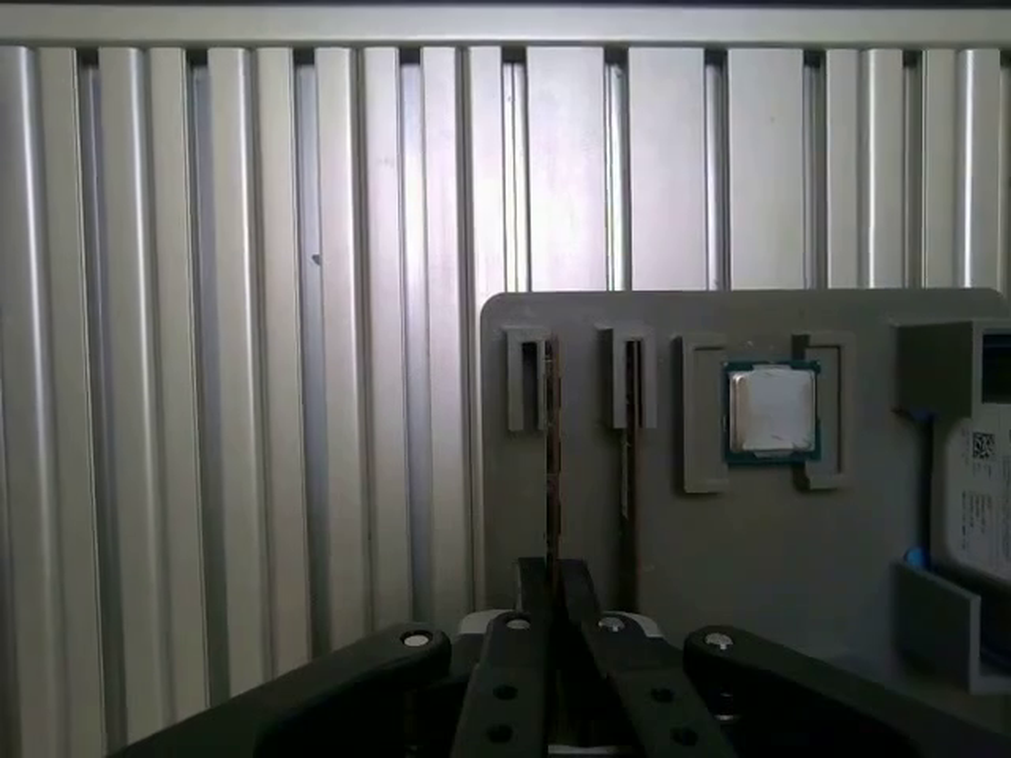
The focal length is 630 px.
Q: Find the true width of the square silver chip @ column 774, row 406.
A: approx. 32 millimetres
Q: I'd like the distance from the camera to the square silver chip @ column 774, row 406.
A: approx. 224 millimetres
